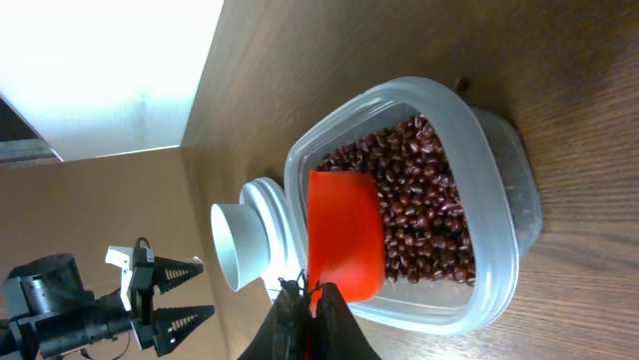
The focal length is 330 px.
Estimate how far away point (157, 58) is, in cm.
63.8
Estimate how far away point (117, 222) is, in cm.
107.9
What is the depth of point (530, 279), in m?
0.176
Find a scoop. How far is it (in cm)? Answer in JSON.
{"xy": [344, 219], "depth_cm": 13.0}
